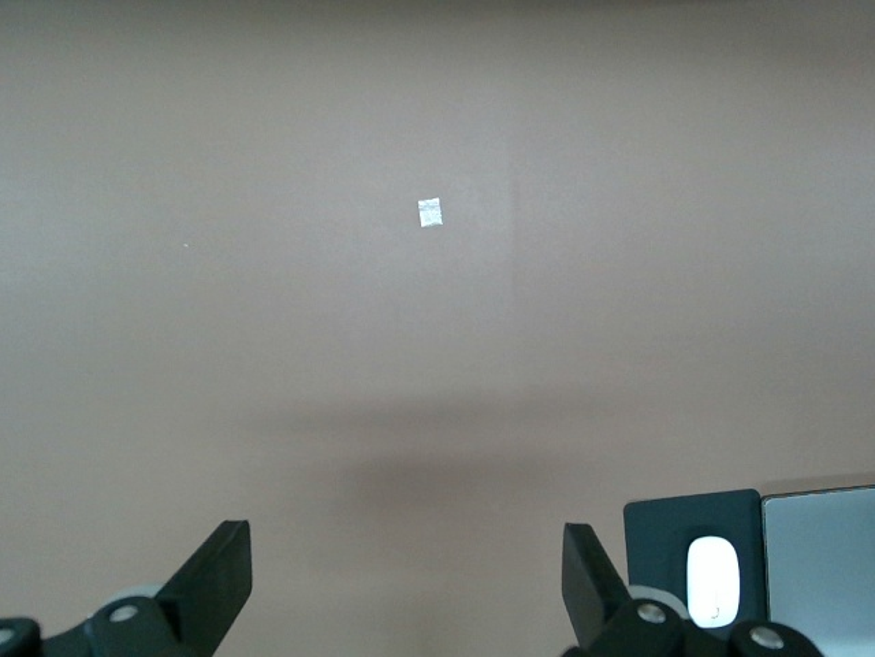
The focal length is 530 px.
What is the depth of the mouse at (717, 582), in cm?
63.4
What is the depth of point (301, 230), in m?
0.596
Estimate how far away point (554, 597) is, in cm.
63.4
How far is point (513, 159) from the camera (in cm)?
58.7
